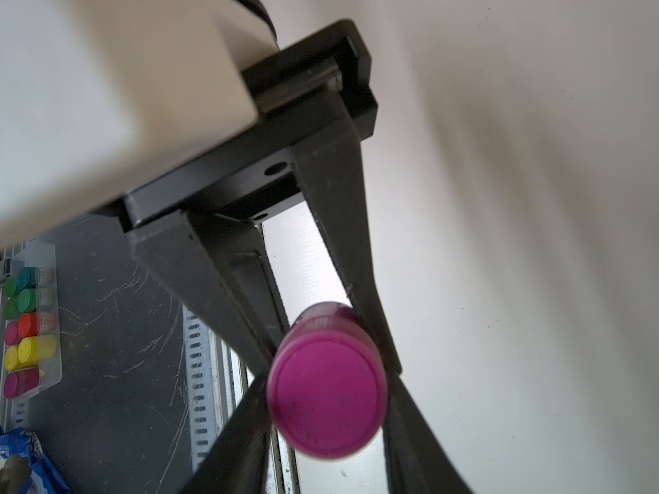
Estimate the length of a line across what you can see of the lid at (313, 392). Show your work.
True span ≈ 3.5 cm
Edge pixels: (272, 420), (378, 349)
Apparent span = √((378 - 272)² + (420 - 349)²) = 128 px
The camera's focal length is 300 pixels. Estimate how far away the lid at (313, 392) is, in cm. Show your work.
Depth = focal length · true span / apparent span = 300 · 3.5 / 128 = 8.2 cm
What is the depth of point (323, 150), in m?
0.092
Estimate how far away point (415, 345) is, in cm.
27.2
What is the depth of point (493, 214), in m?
0.265
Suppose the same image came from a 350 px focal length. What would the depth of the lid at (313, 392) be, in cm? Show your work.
Depth = focal length · true span / apparent span = 350 · 3.5 / 128 = 9.6 cm
